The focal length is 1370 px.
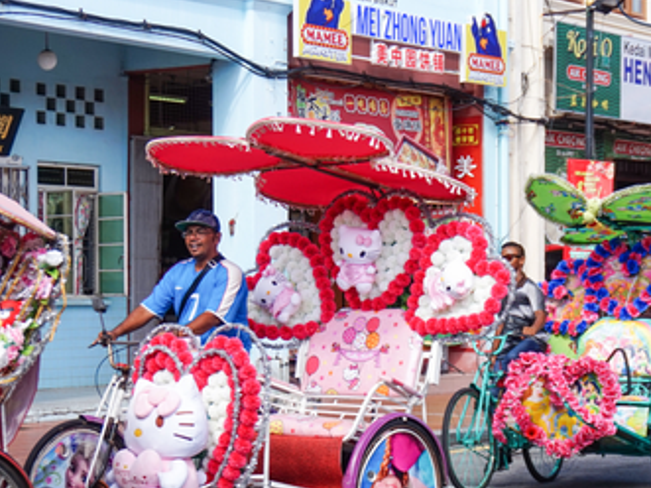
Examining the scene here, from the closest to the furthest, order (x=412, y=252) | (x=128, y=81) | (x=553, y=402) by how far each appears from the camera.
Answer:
(x=412, y=252), (x=553, y=402), (x=128, y=81)

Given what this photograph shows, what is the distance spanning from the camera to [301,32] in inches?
662

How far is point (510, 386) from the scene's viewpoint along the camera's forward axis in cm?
998

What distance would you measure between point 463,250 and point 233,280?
1451mm

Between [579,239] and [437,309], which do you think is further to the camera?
[579,239]

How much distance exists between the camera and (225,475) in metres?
6.82

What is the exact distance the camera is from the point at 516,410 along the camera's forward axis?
9.95m

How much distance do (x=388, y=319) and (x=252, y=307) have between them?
905 millimetres

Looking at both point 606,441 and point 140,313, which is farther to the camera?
point 606,441

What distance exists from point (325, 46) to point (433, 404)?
471 centimetres

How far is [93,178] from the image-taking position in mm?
17108

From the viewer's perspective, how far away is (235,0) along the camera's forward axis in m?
16.5

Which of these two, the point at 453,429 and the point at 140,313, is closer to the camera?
the point at 140,313

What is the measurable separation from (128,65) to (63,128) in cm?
125

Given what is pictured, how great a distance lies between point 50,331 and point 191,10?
10.0m

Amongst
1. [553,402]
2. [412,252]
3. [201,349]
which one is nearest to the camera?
[201,349]

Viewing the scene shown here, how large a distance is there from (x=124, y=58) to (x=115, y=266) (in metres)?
2.64

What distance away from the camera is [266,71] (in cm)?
1651

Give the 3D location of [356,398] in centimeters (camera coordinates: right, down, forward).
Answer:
(19, 92, 812)

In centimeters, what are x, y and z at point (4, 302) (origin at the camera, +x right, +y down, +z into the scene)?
(-153, 28, 652)

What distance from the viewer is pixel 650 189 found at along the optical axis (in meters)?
10.1

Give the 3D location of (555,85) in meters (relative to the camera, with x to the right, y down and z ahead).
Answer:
(3.39, -2.33, 20.28)

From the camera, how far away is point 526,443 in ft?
33.7
